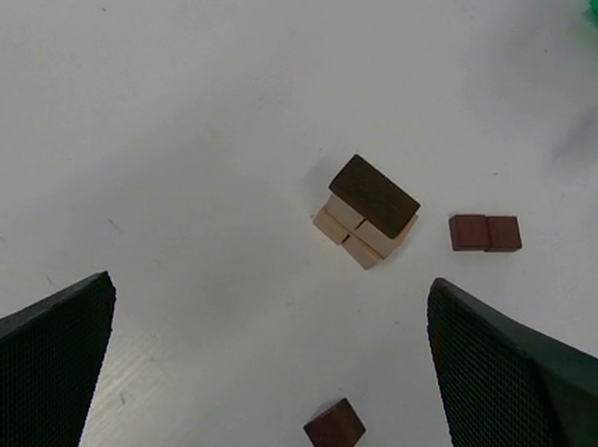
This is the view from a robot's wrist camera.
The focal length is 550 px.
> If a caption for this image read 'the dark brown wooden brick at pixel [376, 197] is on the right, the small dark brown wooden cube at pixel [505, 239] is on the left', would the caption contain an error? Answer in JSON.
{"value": "yes"}
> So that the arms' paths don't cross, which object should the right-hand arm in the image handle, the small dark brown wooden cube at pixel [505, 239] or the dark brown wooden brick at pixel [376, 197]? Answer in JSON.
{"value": "the small dark brown wooden cube"}
